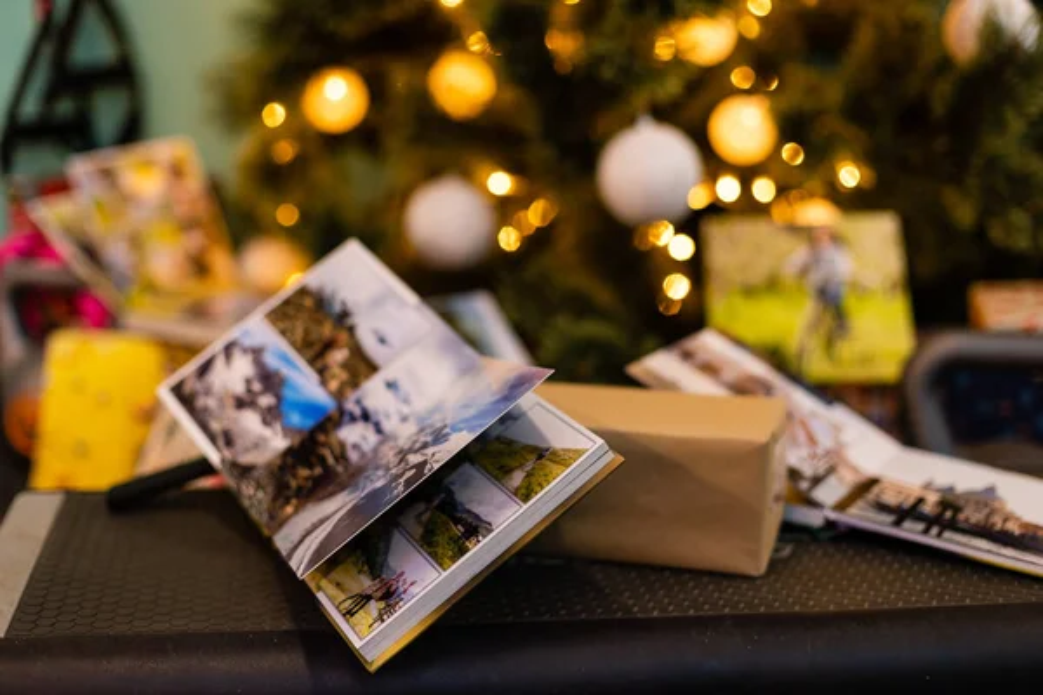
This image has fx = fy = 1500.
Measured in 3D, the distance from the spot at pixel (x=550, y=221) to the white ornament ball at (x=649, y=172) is 21.9 cm.
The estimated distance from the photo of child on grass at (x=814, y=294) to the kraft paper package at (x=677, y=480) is 39.5 cm.
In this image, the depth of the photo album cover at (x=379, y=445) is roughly 97.5 cm.
